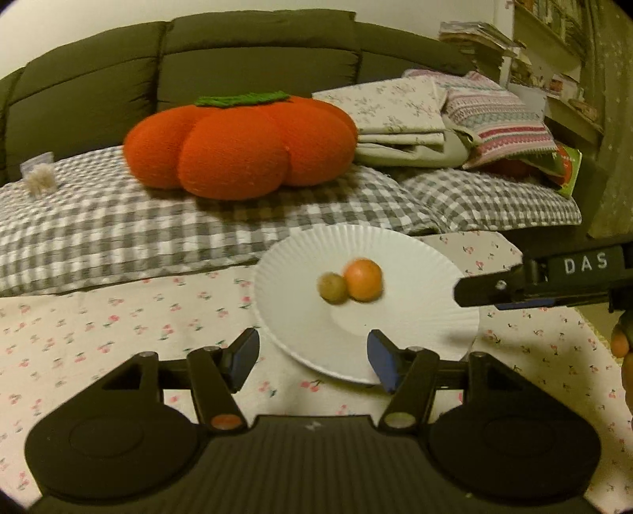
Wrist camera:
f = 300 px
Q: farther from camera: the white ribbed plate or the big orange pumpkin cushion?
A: the big orange pumpkin cushion
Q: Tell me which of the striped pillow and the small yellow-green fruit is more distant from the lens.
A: the striped pillow
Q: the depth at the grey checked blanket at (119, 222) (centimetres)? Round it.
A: approx. 30 centimeters
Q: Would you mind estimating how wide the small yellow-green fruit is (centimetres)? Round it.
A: approx. 3 centimeters
